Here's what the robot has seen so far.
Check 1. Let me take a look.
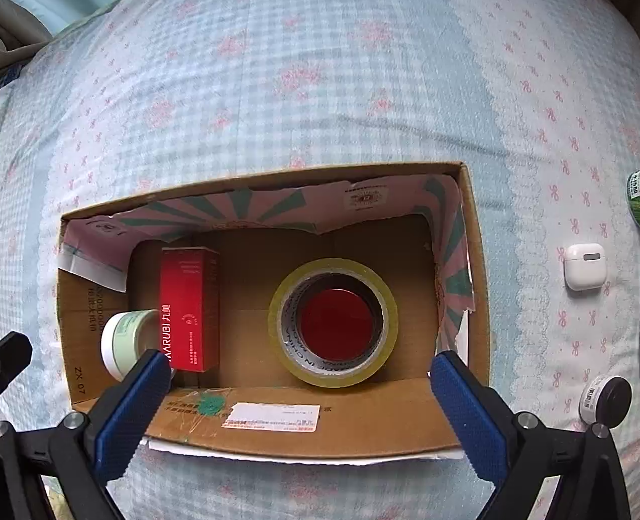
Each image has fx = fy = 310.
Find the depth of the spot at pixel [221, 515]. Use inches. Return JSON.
{"value_in": 9.4}

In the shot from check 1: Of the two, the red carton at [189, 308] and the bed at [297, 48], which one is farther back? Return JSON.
{"value": "bed"}

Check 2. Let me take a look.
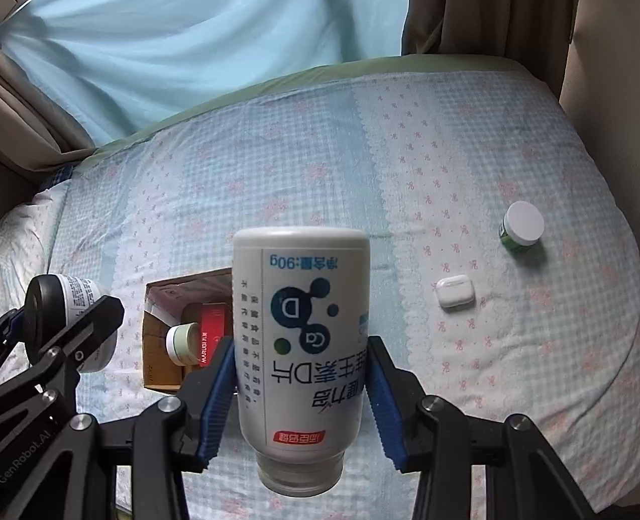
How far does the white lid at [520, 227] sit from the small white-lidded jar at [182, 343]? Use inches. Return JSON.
{"value_in": 21.5}

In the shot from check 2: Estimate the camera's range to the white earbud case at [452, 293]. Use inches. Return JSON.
{"value_in": 16.6}

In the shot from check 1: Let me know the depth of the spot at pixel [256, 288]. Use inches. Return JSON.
{"value_in": 10.3}

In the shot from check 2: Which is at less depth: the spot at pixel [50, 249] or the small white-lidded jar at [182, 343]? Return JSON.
{"value": "small white-lidded jar at [182, 343]"}

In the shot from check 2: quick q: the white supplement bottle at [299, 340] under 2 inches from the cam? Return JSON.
{"value": false}

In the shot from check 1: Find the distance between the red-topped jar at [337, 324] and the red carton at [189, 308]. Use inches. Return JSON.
{"value_in": 4.7}

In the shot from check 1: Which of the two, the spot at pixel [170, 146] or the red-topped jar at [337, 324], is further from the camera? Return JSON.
{"value": "spot at pixel [170, 146]"}

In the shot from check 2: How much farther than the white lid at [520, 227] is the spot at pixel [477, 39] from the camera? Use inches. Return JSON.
{"value_in": 7.8}

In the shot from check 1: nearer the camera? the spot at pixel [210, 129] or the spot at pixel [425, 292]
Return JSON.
{"value": "spot at pixel [425, 292]"}

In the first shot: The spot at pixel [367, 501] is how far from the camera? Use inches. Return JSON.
{"value_in": 8.9}

